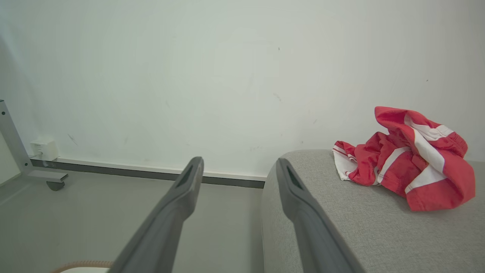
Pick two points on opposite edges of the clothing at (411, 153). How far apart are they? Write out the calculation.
Real size ≈ 13.1 cm
Edges: (395, 192), (427, 118)
Size in the image = √((427 − 395)² + (192 − 118)²) = 81 px
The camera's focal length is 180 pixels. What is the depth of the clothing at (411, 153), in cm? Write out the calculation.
Depth = focal length × real size ÷ size in the image = 180 × 13.1 ÷ 81 = 29.1 cm
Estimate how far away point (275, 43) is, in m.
0.615
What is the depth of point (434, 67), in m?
0.612
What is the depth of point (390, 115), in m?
0.311
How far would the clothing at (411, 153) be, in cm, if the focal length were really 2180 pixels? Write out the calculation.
Depth = focal length × real size ÷ size in the image = 2180 × 13.1 ÷ 81 = 352.6 cm
